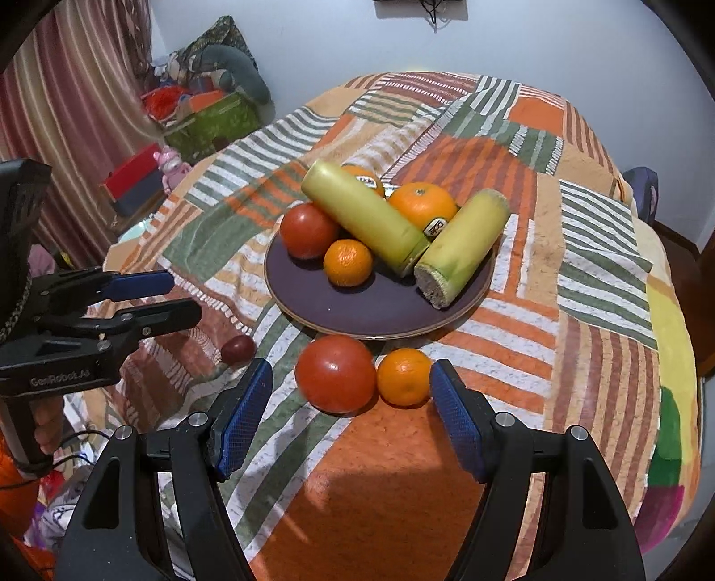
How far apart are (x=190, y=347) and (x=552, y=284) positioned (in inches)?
12.29

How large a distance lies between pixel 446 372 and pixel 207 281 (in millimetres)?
232

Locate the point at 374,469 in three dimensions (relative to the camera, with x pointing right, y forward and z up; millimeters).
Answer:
(13, 121, -89)

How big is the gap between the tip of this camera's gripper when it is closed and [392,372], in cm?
2.7

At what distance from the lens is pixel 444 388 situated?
0.10 meters

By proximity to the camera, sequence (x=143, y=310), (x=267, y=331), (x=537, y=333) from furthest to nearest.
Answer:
(x=267, y=331) > (x=537, y=333) > (x=143, y=310)

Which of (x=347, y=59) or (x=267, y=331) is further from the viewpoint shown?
(x=347, y=59)

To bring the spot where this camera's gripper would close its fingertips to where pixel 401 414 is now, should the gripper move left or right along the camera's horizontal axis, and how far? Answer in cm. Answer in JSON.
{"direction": "right", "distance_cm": 2.9}

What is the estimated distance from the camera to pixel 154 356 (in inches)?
8.05

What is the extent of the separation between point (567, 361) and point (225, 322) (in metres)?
0.26

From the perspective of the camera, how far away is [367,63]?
0.99 meters

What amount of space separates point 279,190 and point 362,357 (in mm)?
271

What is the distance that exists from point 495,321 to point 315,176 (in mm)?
168

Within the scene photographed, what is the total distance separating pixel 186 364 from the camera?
0.601ft

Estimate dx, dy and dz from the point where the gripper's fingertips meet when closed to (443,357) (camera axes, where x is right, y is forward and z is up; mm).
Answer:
(59, 38, -3)

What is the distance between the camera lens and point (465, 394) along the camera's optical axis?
8.6 cm

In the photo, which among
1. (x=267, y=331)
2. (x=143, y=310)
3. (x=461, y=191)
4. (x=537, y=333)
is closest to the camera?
(x=143, y=310)

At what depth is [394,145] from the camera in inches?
13.03

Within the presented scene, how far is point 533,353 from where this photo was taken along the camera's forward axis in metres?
0.16

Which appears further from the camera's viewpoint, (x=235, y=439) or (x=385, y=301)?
(x=385, y=301)

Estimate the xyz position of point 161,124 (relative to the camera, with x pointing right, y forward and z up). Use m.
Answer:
(-1.094, 1.097, 1.003)

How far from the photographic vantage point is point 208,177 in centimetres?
36.6

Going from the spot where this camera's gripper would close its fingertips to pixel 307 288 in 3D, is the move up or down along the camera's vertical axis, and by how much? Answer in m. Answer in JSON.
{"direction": "up", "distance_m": 0.043}

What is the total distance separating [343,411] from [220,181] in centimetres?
37.8

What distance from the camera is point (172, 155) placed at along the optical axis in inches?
28.87

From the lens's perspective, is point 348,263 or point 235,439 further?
point 348,263

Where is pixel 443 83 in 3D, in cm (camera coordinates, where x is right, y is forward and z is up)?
(20.8, 45.2, 47.3)
